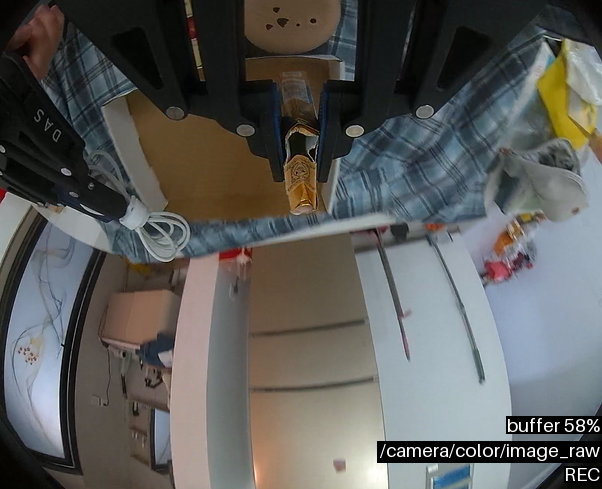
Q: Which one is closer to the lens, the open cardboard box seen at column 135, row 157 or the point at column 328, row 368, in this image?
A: The open cardboard box seen at column 135, row 157.
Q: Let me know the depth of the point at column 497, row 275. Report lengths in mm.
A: 1847 millimetres.
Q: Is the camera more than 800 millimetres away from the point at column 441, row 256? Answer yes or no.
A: Yes.
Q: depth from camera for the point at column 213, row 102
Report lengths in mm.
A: 58 millimetres.
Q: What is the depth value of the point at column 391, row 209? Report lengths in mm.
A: 331 millimetres.
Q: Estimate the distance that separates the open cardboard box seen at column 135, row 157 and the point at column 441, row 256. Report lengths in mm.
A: 1742 millimetres.
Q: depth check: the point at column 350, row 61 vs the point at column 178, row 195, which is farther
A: The point at column 178, row 195.
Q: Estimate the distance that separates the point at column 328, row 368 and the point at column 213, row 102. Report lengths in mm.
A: 909 millimetres.
